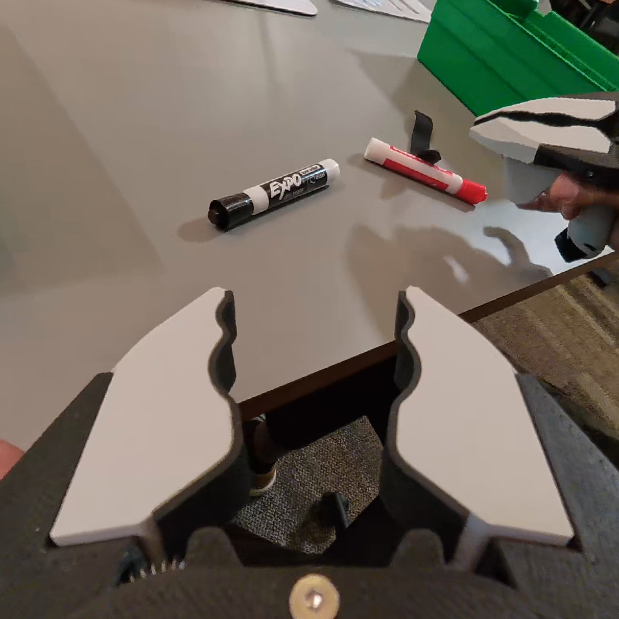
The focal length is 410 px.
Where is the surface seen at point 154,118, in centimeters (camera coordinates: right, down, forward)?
(-11.4, -14.1, 31.3)

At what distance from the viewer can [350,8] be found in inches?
25.39

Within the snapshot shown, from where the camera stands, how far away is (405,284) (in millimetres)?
292

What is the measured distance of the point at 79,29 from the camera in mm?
354

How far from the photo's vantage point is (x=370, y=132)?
0.417m

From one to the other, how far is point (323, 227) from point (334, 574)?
0.267m

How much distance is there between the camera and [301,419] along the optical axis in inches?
17.70

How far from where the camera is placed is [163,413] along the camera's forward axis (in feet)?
0.267

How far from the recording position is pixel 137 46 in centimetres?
36.9

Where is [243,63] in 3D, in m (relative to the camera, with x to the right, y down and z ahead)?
(-0.064, -0.242, 0.417)

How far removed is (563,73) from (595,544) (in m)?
0.525

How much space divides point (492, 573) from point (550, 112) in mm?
330

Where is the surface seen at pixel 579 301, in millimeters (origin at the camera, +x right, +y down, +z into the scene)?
(1138, -30, 1694)

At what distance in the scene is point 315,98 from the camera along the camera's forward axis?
42.2cm

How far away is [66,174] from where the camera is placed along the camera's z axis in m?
0.252
